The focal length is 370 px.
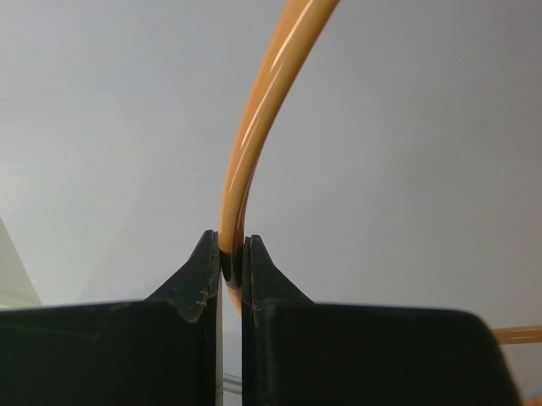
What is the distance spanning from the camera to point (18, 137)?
1.383 feet

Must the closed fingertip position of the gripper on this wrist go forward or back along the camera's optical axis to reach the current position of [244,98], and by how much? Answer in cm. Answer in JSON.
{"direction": "forward", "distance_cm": 19.4}

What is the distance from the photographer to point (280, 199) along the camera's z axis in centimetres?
42.1

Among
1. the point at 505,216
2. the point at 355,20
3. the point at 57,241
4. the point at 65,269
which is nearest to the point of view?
the point at 355,20

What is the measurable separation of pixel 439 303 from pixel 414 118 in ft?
0.954

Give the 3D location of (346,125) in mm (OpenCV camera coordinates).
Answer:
(69, -72, 344)

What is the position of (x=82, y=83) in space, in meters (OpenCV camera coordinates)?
(-0.195, -0.124, 0.358)

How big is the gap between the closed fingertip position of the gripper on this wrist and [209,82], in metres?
0.232

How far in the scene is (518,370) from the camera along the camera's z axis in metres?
0.594

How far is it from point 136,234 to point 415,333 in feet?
1.713

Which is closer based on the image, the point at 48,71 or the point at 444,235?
the point at 48,71

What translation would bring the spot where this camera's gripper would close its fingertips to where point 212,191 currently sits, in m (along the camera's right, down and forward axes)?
(-0.056, -0.030, 0.282)

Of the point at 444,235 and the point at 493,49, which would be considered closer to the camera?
the point at 493,49

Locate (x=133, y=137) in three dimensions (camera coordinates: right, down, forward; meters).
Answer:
(-0.155, -0.074, 0.396)

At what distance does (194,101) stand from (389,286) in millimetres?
344

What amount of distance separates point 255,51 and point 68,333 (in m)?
0.313

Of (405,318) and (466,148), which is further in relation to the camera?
(466,148)

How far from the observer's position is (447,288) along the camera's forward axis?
482 millimetres

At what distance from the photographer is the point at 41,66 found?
0.351 meters

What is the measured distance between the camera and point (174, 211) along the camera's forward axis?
1.529 feet

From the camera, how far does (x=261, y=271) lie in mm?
103

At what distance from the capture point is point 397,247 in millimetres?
444

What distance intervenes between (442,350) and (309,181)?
0.366 meters

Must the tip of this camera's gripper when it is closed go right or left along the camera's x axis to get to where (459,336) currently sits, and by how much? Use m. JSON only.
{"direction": "right", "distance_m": 0.032}

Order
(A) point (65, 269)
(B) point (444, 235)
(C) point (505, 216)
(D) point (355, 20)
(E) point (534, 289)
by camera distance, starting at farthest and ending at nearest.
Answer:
1. (A) point (65, 269)
2. (E) point (534, 289)
3. (B) point (444, 235)
4. (C) point (505, 216)
5. (D) point (355, 20)

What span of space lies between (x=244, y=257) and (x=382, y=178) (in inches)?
11.49

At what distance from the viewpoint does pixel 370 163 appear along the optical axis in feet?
1.209
